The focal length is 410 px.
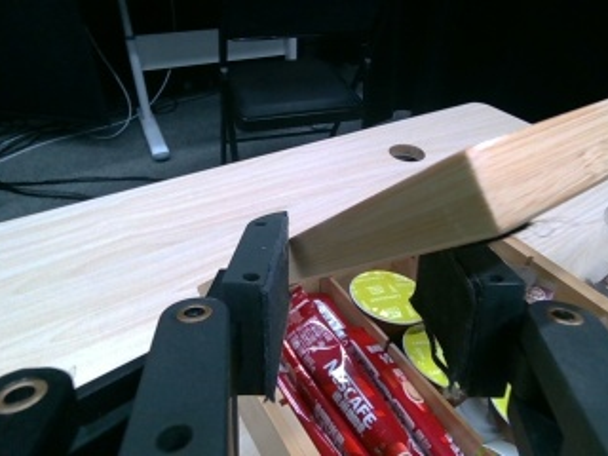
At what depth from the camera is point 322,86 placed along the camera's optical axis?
133.9cm

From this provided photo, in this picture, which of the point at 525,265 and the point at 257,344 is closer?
the point at 257,344

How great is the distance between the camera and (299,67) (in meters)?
1.479

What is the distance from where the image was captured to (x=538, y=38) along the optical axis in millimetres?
1291

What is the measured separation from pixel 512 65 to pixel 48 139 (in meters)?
1.945

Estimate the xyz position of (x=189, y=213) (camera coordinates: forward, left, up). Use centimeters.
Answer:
(45.1, 12.3, 1.5)

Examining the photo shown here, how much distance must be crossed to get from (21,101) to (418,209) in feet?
6.896

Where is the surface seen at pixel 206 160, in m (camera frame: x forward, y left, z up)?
(1.797, 0.419, 0.291)

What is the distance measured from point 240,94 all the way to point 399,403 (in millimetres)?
1202

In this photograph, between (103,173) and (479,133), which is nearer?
(479,133)

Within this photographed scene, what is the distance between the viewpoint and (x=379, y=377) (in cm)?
21.8

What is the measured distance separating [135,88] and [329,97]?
109.9cm

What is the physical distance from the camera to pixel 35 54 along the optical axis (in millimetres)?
1571

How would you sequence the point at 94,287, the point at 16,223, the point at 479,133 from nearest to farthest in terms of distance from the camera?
the point at 94,287, the point at 16,223, the point at 479,133

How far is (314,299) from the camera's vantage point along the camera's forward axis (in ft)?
0.868

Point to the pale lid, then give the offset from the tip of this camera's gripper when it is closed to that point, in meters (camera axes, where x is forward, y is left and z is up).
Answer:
(534,171), offset (-0.057, -0.018, 0.015)

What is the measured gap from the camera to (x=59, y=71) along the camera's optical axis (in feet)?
5.250

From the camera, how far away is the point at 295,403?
219 millimetres
